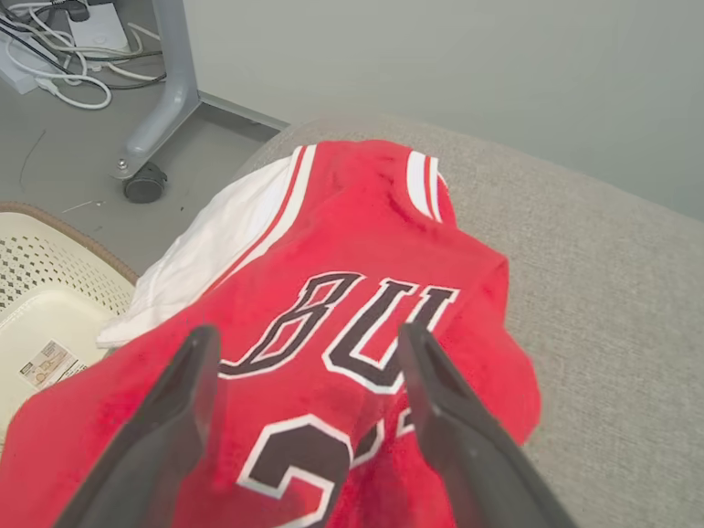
Need depth of point (372, 22) from the camera. Reply in plain English.
Answer: It's 19.8 inches away.
Give the depth of point (411, 42) relative to the camera. Reply in plain English.
Answer: Maybe 19.9 inches.
Depth estimate for point (103, 46), please. Reply in plain English.
Answer: About 32.6 inches from the camera.
